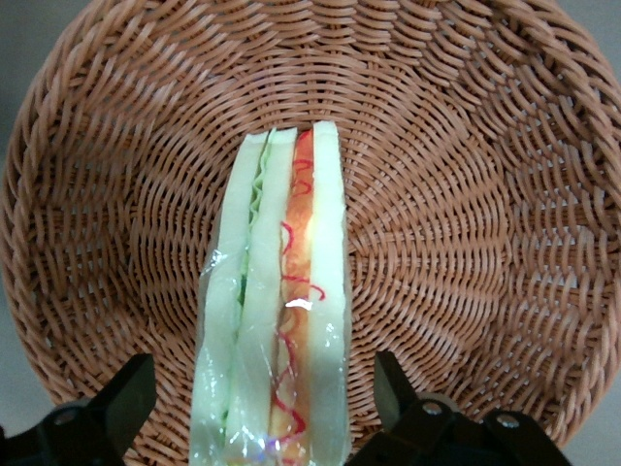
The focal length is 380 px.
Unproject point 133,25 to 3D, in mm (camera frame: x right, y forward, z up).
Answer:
(-76, 157, 89)

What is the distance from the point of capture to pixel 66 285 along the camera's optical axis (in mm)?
189

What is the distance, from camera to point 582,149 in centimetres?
16.1

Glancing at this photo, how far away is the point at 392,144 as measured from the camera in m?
0.196

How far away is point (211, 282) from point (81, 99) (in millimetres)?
105

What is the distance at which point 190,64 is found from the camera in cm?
18.4

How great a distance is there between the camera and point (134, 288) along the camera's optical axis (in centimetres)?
21.9

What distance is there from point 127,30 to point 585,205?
0.213 m

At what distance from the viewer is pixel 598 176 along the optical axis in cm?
16.0

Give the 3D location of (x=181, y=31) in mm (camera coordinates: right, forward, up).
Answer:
(-60, 170, 94)

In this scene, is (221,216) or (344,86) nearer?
(221,216)

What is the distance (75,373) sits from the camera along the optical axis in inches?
7.47

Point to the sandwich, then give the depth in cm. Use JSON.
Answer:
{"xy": [277, 311], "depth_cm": 13.0}

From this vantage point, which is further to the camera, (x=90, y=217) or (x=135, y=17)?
(x=90, y=217)

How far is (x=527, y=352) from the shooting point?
194 mm

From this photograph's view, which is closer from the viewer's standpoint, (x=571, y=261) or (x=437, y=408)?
(x=437, y=408)

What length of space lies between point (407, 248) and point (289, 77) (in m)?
0.109

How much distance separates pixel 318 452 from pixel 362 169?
0.445 ft
